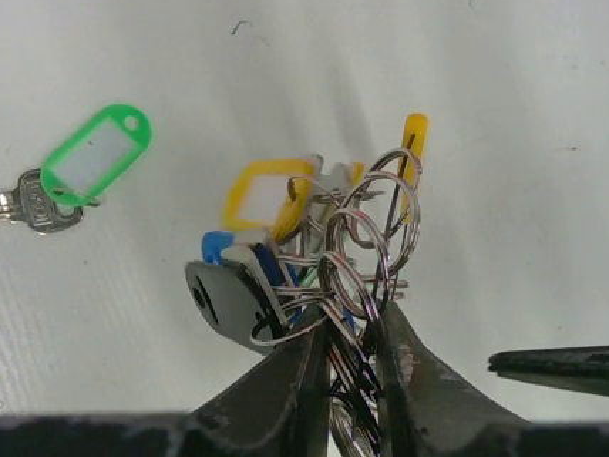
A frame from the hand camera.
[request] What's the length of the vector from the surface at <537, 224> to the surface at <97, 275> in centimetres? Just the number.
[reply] 23
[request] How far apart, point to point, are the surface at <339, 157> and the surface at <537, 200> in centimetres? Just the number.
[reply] 13
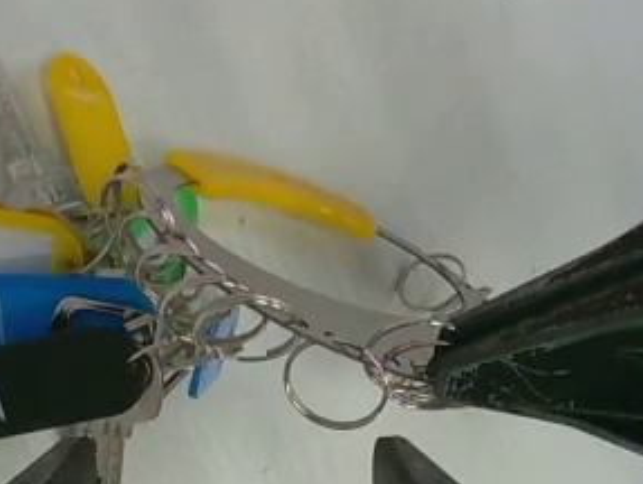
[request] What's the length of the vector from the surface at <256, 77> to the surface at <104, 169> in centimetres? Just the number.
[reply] 7
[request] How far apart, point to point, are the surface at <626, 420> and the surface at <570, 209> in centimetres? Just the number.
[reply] 19
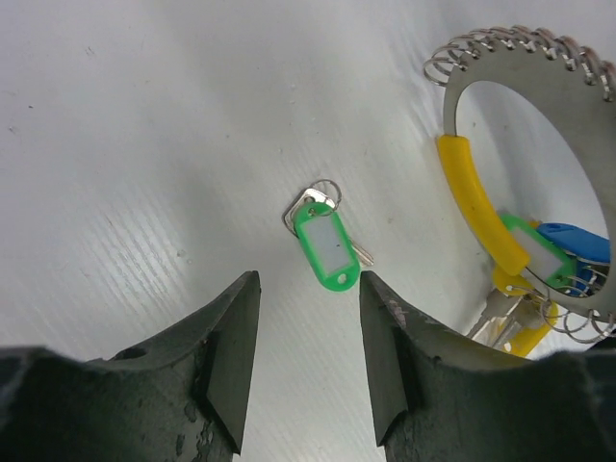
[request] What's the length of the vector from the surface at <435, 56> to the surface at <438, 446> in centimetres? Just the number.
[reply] 18
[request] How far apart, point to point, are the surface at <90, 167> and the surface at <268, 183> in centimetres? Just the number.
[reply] 8
